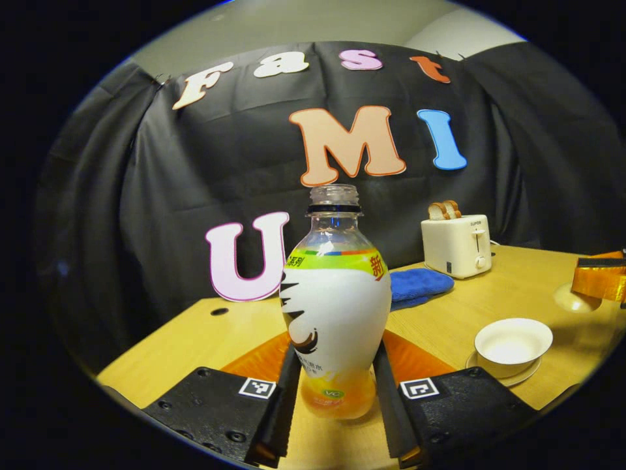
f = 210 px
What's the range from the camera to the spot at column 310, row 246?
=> 0.097m
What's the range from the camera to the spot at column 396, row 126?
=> 0.651m
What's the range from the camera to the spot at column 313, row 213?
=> 0.106m
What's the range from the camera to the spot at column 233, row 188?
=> 0.689m
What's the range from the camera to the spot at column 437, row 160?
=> 0.661m
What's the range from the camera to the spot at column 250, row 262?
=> 0.710m
